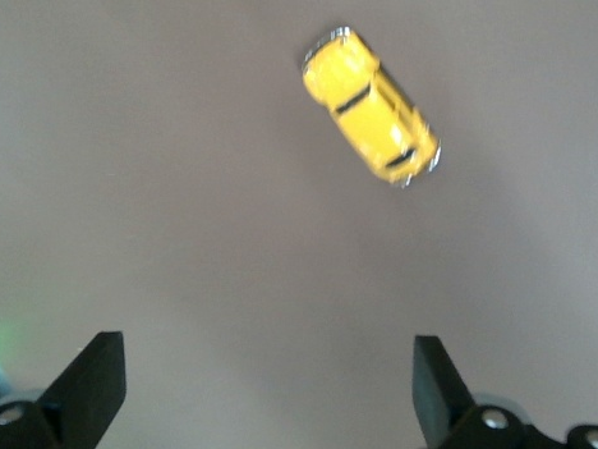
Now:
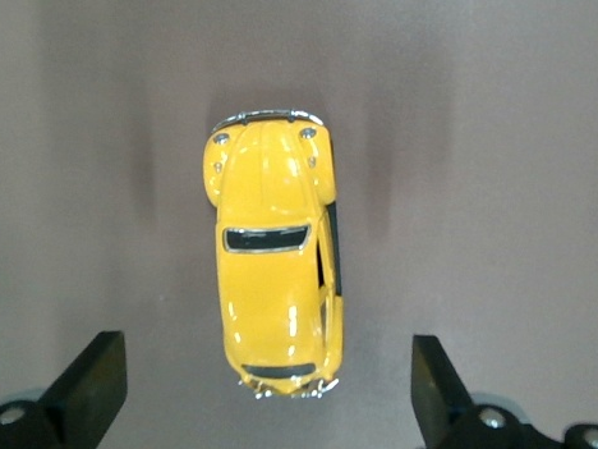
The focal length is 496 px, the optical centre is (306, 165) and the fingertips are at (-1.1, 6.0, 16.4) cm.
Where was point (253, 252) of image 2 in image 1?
[352, 109]
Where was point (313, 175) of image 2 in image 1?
[359, 59]
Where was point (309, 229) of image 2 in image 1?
[371, 83]
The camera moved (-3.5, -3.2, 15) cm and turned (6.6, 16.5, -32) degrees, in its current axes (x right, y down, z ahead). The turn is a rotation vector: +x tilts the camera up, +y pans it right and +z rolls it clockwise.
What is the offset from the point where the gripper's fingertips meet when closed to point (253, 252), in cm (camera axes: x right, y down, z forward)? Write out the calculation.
Same point in image 1: (352, 109)
Lens distortion: small
With the camera's turn undone = (352, 109) rotated by (-6.6, -16.5, 32) degrees = (222, 157)
Disparity in y = 157 - 252 = -95 px
Pixels from centre = 157 - 165 = -8 px
Depth = (focal length × move down - pixels from centre × move ahead) / disparity = (496 × (-3.2) - (-8) × 15) / (-95) = (-1587.2 - (-120)) / (-95) = -1467.2 / (-95) = 15.4 cm
Right of the camera = (x - centre x) × depth / focal length = (253 - 306) × 15.4 / 496 = -1.6 cm
Down from the camera = (y - centre y) × depth / focal length = (252 - 165) × 15.4 / 496 = 2.7 cm
From the fingertips = (right, down, depth) - fingertips = (-1.6, 2.7, 15.4) - (-1.1, 6.0, 16.4) = (-0.5, -3.3, -1.0) cm
Between the fingers? no
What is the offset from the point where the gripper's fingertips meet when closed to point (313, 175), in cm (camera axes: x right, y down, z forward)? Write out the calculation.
Same point in image 1: (359, 59)
Lens distortion: small
With the camera's turn undone = (359, 59) rotated by (-6.6, -16.5, 32) degrees = (255, 120)
Disparity in x = 255 - 313 = -58 px
Pixels from centre = 255 - 306 = -51 px
Depth = (focal length × move right - pixels from centre × move ahead) / disparity = (496 × (-3.5) - (-51) × 15) / (-58) = (-1736 - (-765)) / (-58) = -971 / (-58) = 16.7 cm
Right of the camera = (x - centre x) × depth / focal length = (313 - 306) × 16.7 / 496 = 0.2 cm
Down from the camera = (y - centre y) × depth / focal length = (175 - 165) × 16.7 / 496 = 0.3 cm
From the fingertips = (right, down, depth) - fingertips = (0.2, 0.3, 16.7) - (-1.1, 6.0, 16.4) = (1.3, -5.7, 0.3) cm
Between the fingers? no
